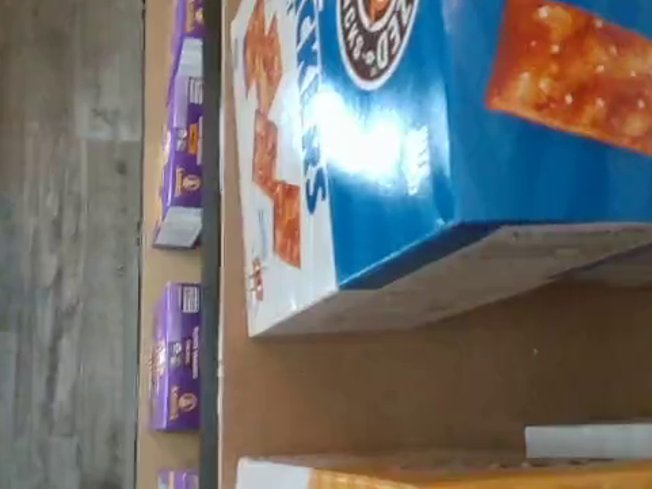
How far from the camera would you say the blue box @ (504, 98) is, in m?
0.148 m.
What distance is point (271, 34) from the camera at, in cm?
28.6 cm.
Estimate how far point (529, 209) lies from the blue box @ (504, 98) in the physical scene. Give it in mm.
21 mm.
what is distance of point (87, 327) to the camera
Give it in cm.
102.6 cm.
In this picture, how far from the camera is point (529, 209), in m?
0.144 m.
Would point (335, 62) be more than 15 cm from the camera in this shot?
Yes.
